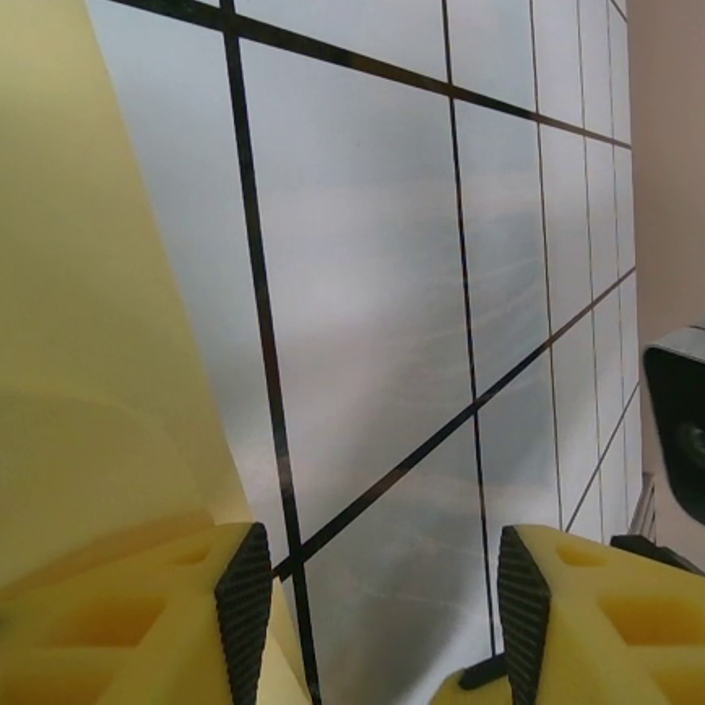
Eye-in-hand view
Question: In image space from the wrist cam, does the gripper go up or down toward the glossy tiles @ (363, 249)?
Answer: Up.

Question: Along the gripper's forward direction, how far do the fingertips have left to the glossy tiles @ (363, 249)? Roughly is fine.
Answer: 3 inches.

